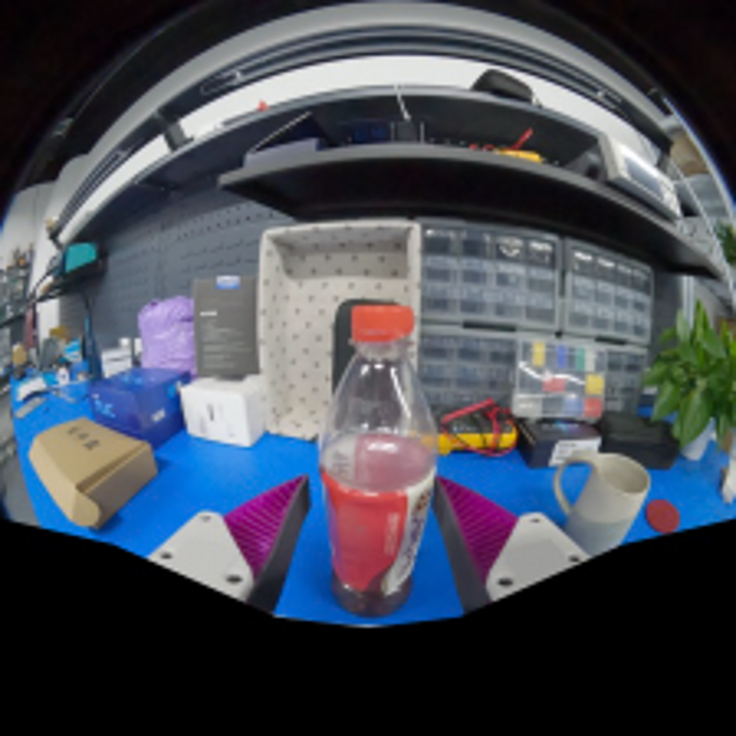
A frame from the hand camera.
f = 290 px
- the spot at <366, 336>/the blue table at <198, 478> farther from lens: the blue table at <198, 478>
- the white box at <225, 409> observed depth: 424 mm
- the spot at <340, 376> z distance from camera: 435 mm
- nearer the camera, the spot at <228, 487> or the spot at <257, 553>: the spot at <257, 553>
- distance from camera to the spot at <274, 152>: 375 mm
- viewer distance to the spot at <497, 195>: 383 mm
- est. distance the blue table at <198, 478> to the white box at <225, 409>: 129 mm
